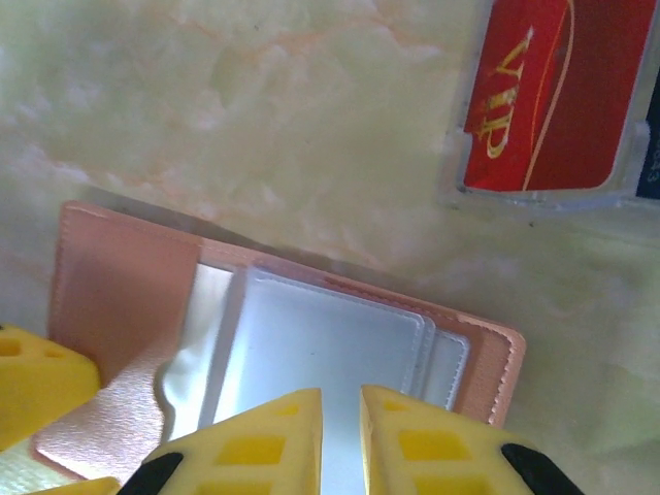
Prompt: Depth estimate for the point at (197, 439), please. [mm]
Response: Depth: 68 mm.

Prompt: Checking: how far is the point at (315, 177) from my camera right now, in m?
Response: Looks like 0.129 m.

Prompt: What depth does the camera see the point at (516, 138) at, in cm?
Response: That's 8.8 cm.

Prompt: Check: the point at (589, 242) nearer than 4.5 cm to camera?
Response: nope

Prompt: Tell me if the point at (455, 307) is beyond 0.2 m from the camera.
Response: nope

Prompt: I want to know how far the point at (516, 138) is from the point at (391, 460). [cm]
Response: They're about 7.0 cm apart.

